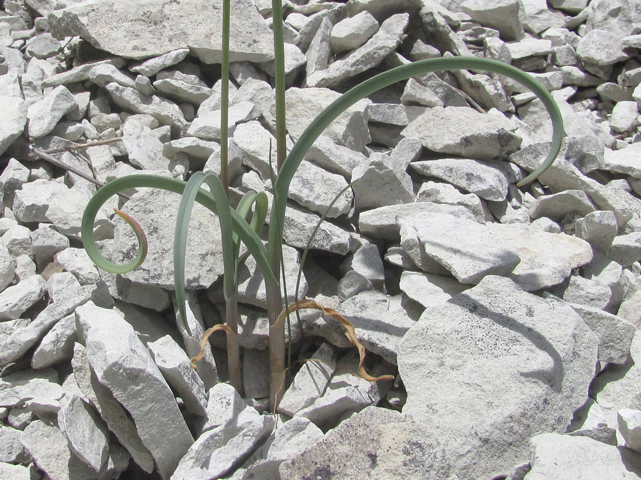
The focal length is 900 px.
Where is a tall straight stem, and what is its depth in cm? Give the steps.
Location: (233, 344)
Endpoints: (233, 295), (238, 392)
Span in pixels = √((238 - 233)² + (392 - 295)²) = 97 px
True span ≈ 4.5 cm
Distance from the camera = focal length · true span / span in pixels = 900 · 4.5 / 97 = 41.8 cm
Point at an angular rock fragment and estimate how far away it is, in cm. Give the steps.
Location: (456, 246)
Endpoints: (397, 222), (516, 264)
Span in pixels = √((516 - 397)² + (264 - 222)²) = 126 px
True span ≈ 6.1 cm
Distance from the camera = focal length · true span / span in pixels = 900 · 6.1 / 126 = 43.6 cm
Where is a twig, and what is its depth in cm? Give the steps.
Location: (69, 168)
Endpoints: (31, 149), (130, 198)
Span in pixels = √((130 - 31)² + (198 - 149)²) = 110 px
True span ≈ 6.2 cm
Distance from the camera = focal length · true span / span in pixels = 900 · 6.2 / 110 = 50.7 cm
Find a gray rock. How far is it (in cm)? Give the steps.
Location: (111, 410)
Endpoints: (74, 348), (151, 471)
Span in pixels = √((151 - 74)² + (471 - 348)²) = 145 px
True span ≈ 6.2 cm
Distance from the camera = focal length · true span / span in pixels = 900 · 6.2 / 145 = 38.5 cm
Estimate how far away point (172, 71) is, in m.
0.57
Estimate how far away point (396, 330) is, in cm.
42.4
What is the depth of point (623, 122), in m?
0.62
